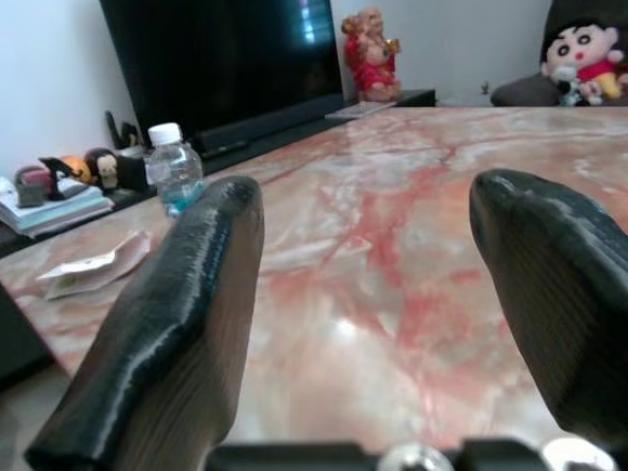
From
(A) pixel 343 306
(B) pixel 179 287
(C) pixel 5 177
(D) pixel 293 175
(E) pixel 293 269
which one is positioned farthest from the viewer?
(C) pixel 5 177

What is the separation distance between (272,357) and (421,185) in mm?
316

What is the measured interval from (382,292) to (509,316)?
255 mm

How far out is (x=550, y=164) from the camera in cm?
52.4

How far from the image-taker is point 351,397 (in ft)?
0.825

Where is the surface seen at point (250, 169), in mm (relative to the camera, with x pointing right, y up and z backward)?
(-106, 110, -736)

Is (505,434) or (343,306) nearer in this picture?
(505,434)

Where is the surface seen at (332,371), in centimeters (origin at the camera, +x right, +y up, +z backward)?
(1.1, -8.4, -27.2)

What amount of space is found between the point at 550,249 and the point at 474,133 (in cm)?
68.9

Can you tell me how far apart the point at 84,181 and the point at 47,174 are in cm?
24.4

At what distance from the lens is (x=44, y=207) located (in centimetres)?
108.7

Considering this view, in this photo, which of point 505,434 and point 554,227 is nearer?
point 554,227

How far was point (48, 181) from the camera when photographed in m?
1.139

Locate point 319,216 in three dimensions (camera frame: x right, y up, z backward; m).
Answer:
(0.006, 0.022, -0.496)

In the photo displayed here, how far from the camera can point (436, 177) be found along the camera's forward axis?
21.55 inches

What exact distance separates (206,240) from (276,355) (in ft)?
0.791

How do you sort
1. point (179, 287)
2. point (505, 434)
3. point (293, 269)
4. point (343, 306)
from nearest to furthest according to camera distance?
point (179, 287) < point (505, 434) < point (343, 306) < point (293, 269)

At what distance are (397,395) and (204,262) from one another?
212 millimetres

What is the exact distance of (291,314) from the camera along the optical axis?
334mm

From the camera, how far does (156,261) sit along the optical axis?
66 mm

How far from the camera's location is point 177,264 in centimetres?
6.4

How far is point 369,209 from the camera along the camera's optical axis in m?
0.491

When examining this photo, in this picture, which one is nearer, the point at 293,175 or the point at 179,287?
the point at 179,287
